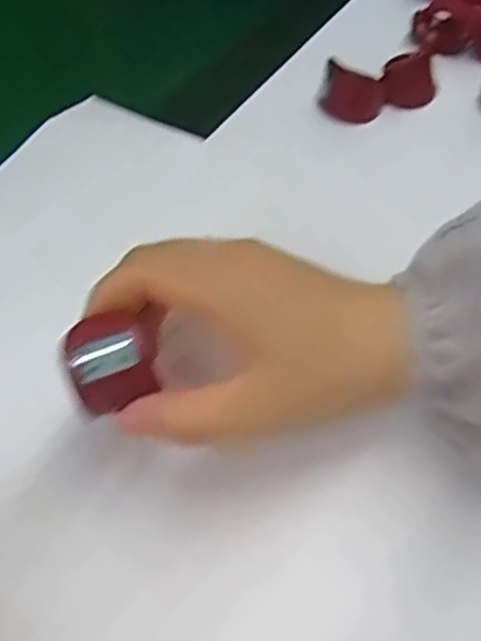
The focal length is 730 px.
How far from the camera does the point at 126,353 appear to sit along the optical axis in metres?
0.278

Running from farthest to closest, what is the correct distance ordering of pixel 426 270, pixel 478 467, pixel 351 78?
1. pixel 351 78
2. pixel 478 467
3. pixel 426 270

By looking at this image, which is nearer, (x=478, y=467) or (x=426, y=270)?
(x=426, y=270)

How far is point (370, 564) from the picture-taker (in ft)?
1.069

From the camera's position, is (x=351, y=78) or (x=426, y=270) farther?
(x=351, y=78)

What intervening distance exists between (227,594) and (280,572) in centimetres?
2.4

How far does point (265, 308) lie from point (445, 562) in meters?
0.140

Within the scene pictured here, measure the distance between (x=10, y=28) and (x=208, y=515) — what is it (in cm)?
127.7

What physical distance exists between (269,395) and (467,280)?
87 millimetres

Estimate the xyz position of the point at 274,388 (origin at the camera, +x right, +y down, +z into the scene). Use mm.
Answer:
(13, 25, 276)

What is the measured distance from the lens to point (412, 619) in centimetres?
31.7

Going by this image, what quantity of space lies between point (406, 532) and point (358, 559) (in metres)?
0.024

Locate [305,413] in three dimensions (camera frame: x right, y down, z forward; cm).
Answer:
(2.5, 3.5, 28.0)

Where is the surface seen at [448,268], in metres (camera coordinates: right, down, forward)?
(0.081, -0.020, 0.280)

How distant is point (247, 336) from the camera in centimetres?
27.4

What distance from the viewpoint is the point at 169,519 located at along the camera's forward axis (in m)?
0.336

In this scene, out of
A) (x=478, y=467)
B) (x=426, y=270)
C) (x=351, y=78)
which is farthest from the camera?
(x=351, y=78)

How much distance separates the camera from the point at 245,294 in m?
0.280

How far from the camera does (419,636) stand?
1.034 feet

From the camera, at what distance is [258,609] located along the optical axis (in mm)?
324

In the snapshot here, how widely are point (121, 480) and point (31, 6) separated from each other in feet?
3.942

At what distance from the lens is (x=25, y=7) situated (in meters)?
1.320
